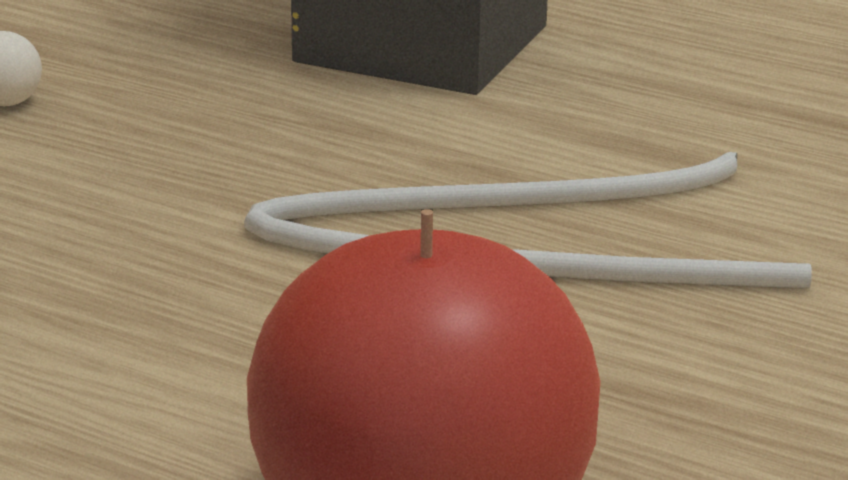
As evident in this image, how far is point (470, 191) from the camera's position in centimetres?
57.1

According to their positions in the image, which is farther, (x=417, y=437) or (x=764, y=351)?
(x=764, y=351)

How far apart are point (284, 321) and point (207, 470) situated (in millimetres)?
69

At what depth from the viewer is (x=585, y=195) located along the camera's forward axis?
576 millimetres

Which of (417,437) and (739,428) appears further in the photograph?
(739,428)

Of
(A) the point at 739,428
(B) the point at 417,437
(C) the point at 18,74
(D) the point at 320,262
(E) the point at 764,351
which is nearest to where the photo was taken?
(B) the point at 417,437

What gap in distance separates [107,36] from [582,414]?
0.35 meters

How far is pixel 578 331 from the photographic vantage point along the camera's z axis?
0.40 meters

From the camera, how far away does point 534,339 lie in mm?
388

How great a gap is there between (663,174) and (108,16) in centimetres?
23.8

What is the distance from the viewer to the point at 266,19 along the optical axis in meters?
0.71

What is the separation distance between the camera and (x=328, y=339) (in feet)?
1.26

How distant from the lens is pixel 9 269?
536 mm

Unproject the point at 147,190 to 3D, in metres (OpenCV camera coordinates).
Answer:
(-0.085, -0.015, 0.581)

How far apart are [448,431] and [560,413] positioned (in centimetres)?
2.6

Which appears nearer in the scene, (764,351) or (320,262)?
(320,262)

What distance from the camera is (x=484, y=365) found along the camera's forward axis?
1.247 feet

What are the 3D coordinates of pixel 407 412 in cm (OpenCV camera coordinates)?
(-0.3, 3.4, 37.7)

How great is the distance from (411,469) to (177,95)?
0.29 meters

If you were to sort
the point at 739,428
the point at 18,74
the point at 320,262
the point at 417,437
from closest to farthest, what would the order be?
1. the point at 417,437
2. the point at 320,262
3. the point at 739,428
4. the point at 18,74

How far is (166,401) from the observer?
1.565 ft

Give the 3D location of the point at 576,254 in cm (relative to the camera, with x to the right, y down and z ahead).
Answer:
(4.3, 0.4, 53.5)

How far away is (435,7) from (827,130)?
137 millimetres
